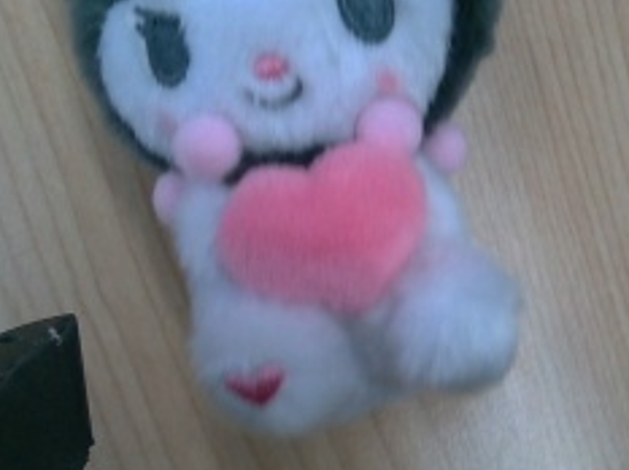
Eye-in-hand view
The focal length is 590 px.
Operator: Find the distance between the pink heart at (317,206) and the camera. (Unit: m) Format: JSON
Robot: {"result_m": 0.082}
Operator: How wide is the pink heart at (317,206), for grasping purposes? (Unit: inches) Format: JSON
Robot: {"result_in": 0.8}
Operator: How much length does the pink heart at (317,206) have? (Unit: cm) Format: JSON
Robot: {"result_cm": 3.0}
